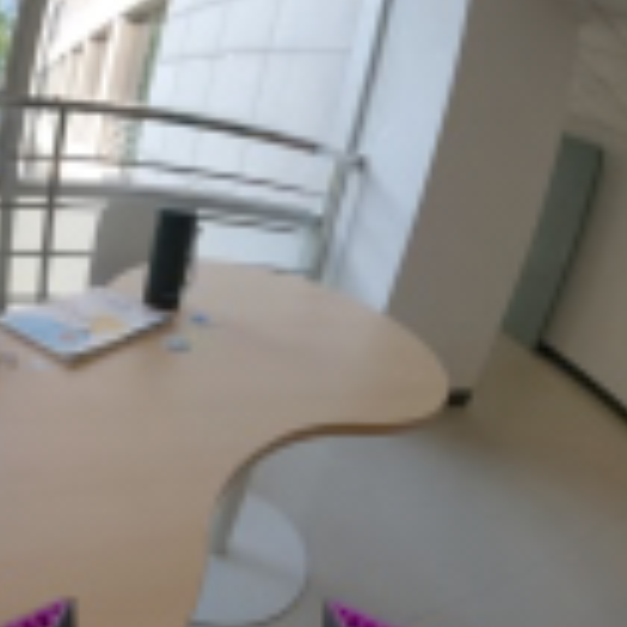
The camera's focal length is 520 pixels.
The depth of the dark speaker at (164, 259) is 1.02 m.
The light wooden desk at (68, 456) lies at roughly 0.56 m from the camera.
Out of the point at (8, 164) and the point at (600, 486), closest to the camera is the point at (8, 164).
